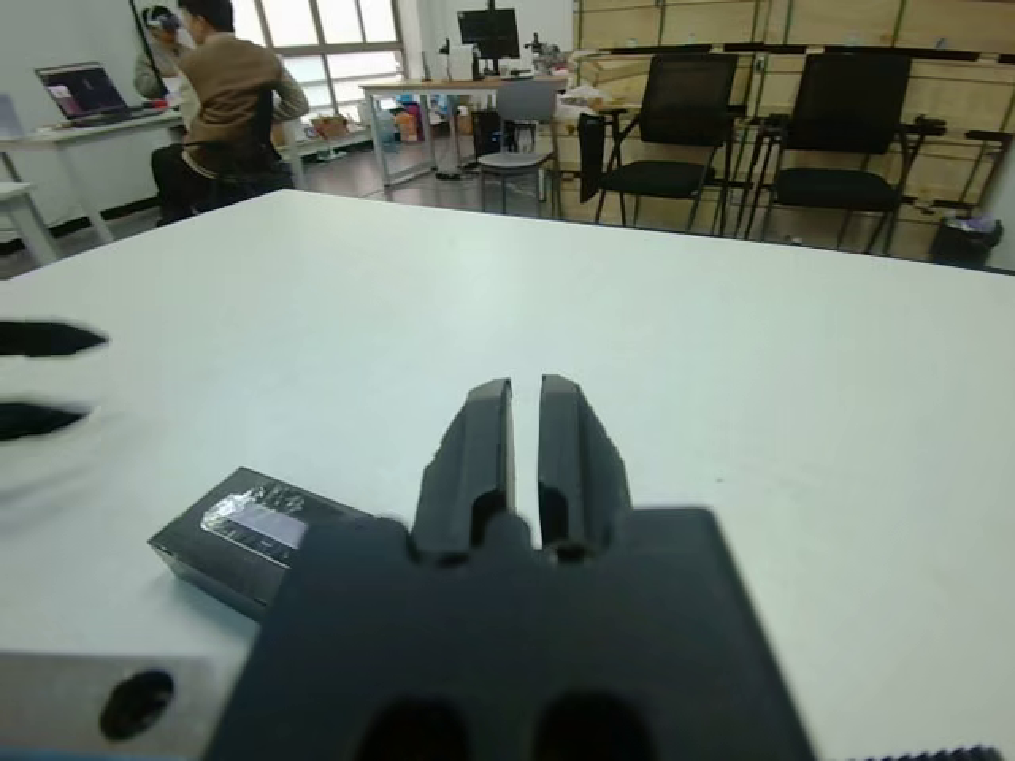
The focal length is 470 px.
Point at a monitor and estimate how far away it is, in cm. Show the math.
Pixel: (83, 87)
Edges: (77, 66), (85, 114)
Span in pixels = sqrt((85 - 77)**2 + (114 - 66)**2) = 49 px
Real span ~ 24.3 cm
Depth = focal length * real span / span in pixels = 470 * 24.3 / 49 = 233.1 cm
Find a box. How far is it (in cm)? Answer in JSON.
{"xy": [233, 546], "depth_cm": 21.6}
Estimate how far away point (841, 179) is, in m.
1.95
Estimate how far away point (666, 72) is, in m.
2.21
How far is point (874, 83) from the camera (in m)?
1.86
